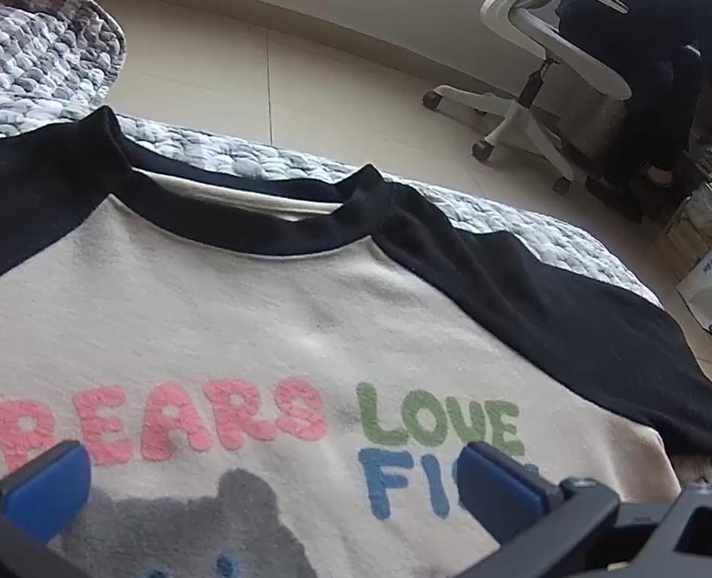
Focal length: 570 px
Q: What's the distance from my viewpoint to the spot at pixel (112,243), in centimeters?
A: Roughly 21.2 cm
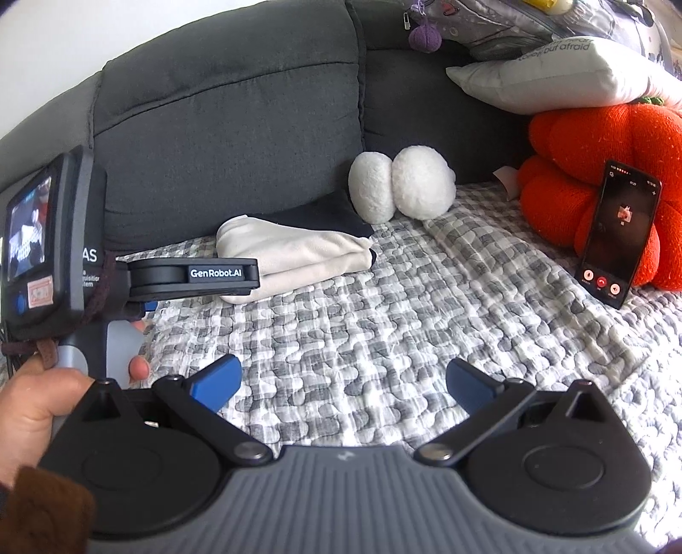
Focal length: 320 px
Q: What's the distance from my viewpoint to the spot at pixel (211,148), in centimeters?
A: Roughly 45.5 cm
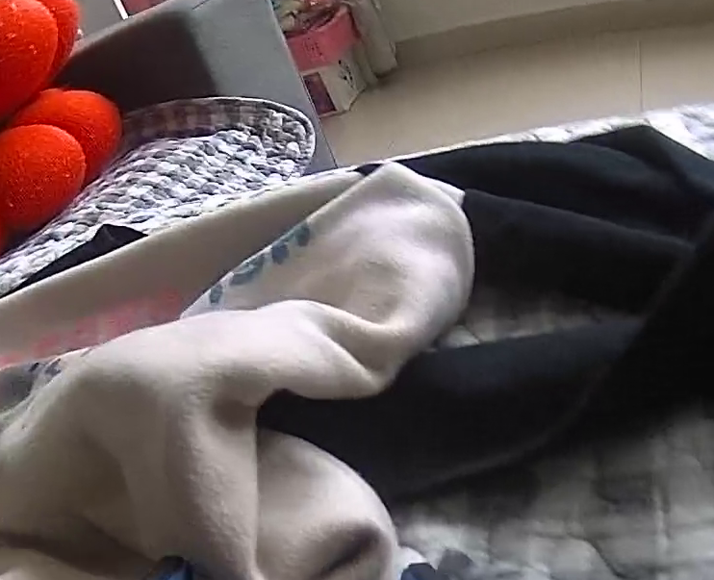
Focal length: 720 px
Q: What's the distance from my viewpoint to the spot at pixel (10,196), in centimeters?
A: Roughly 63.1 cm
